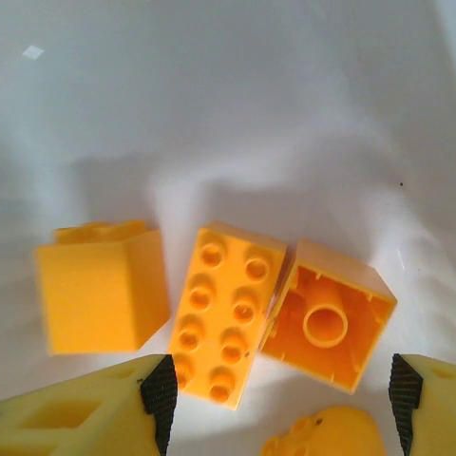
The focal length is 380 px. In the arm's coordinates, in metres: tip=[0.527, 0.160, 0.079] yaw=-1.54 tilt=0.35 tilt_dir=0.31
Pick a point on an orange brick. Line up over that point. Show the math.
Orange brick: pixel (334, 304)
Going straight down, the gripper lands at: (290, 337)
Gap right in the image ≈ 0.013 m
Gap up in the image ≈ 0.012 m
Image right, in the arm's axes = (cos(yaw), sin(yaw)) = (cos(-1.54), sin(-1.54)) = (0.031, -1.000)
Image up, in the arm's axes = (-sin(yaw), cos(yaw)) = (1.000, 0.031)
Move = gap right × image right + gap up × image up = 0.013 × (0.031, -1.000) + 0.012 × (1.000, 0.031) = (0.012, -0.013) m
New position = tip + move = (0.527, 0.160) + (0.012, -0.013) = (0.539, 0.147) m
Distance to move = √(0.012² + (-0.013)²) = 0.018 m
Already lined up (within 0.02 m)? 0.018 < 0.02, so yes
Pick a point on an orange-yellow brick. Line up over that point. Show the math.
Orange-yellow brick: pixel (103, 270)
Going straight down, the gripper lands at: (290, 337)
Gap right in the image ≈ -0.060 m
Gap up in the image ≈ 0.020 m
Image right, in the arm's axes = (cos(yaw), sin(yaw)) = (cos(-1.54), sin(-1.54)) = (0.031, -1.000)
Image up, in the arm's axes = (-sin(yaw), cos(yaw)) = (1.000, 0.031)
Move = gap right × image right + gap up × image up = -0.060 × (0.031, -1.000) + 0.020 × (1.000, 0.031) = (0.018, 0.061) m
New position = tip + move = (0.527, 0.160) + (0.018, 0.061) = (0.545, 0.221) m
Distance to move = √(0.018² + 0.061²) = 0.064 m
Already lined up (within 0.02 m)? 0.064 ≥ 0.02, so no
